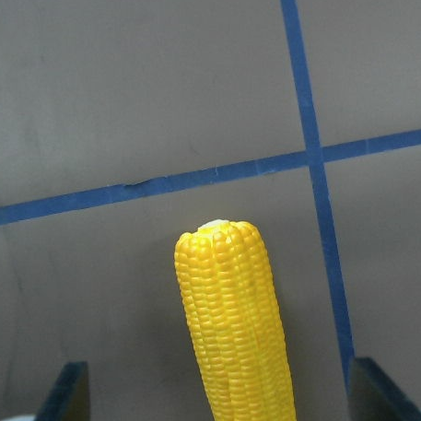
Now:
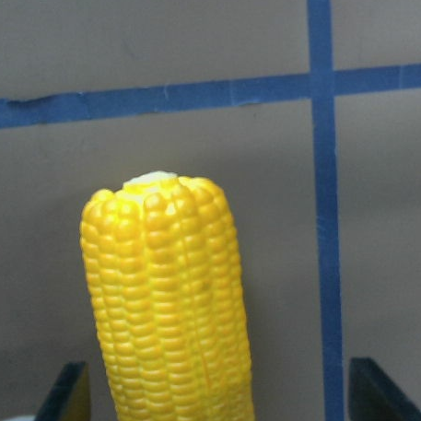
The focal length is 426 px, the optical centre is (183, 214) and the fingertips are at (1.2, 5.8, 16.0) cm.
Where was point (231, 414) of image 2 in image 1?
[274, 366]
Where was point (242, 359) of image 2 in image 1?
[278, 332]
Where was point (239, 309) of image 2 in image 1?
[273, 300]
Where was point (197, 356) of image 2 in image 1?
[250, 327]
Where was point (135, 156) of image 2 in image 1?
[201, 211]
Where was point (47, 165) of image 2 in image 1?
[148, 221]
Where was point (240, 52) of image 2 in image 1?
[260, 142]
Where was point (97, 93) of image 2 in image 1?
[175, 176]
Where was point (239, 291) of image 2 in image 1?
[272, 288]
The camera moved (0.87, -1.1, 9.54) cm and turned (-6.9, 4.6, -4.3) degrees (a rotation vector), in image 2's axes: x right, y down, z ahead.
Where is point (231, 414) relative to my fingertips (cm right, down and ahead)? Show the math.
Match in image 1: (274, 366)
Lens distortion: small
Without the rotation = (274, 366) rotated by (6.9, -4.6, 4.3) degrees = (227, 314)
Disparity in y = 314 - 414 = -100 px
Pixels from centre = 314 - 214 = 100 px
Depth = (focal length * move down - pixels from centre * move ahead) / disparity = (426 * (-1.1) - 100 * 9.54) / (-100) = (-468.6 - 954) / (-100) = -1422.6 / (-100) = 14.2 cm
Right of the camera = (x - centre x) * depth / focal length = (231 - 183) * 14.2 / 426 = 1.6 cm
Down from the camera = (y - centre y) * depth / focal length = (414 - 214) * 14.2 / 426 = 6.7 cm
Offset = (right, down, depth) - fingertips = (1.6, 6.7, 14.2) - (1.2, 5.8, 16.0) = (0.4, 0.9, -1.8) cm
Would closing now pinch that exact spot? yes
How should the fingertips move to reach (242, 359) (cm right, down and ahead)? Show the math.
Match in image 1: (278, 332)
Lens distortion: small
Without the rotation = (278, 332) rotated by (6.9, -4.6, 4.3) degrees = (234, 282)
Disparity in y = 282 - 359 = -77 px
Pixels from centre = 282 - 214 = 68 px
Depth = (focal length * move down - pixels from centre * move ahead) / disparity = (426 * (-1.1) - 68 * 9.54) / (-77) = (-468.6 - 648.72) / (-77) = -1117.32 / (-77) = 14.5 cm
Right of the camera = (x - centre x) * depth / focal length = (242 - 183) * 14.5 / 426 = 2.0 cm
Down from the camera = (y - centre y) * depth / focal length = (359 - 214) * 14.5 / 426 = 4.9 cm
Offset = (right, down, depth) - fingertips = (2.0, 4.9, 14.5) - (1.2, 5.8, 16.0) = (0.8, -0.9, -1.5) cm
Would closing now pinch that exact spot? maybe
